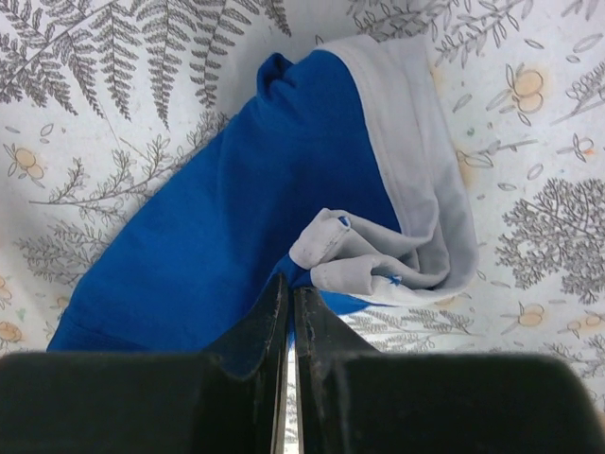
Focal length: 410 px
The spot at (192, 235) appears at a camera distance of 0.195 m.
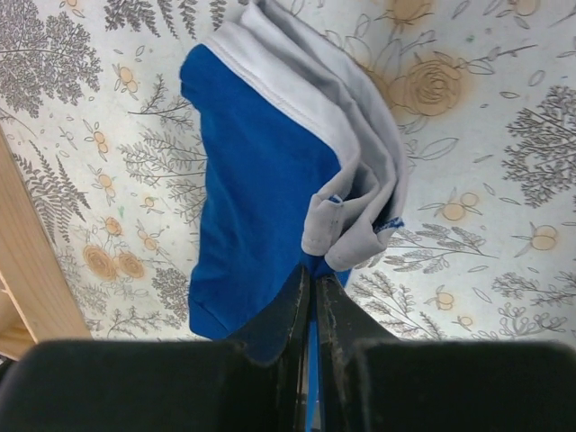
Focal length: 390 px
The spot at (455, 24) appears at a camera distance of 0.166 m.
